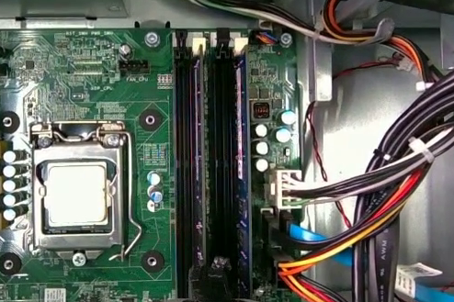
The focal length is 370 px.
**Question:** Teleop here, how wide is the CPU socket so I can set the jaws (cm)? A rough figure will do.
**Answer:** 5

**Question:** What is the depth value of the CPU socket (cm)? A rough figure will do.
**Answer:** 19

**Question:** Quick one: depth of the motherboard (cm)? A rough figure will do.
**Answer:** 19

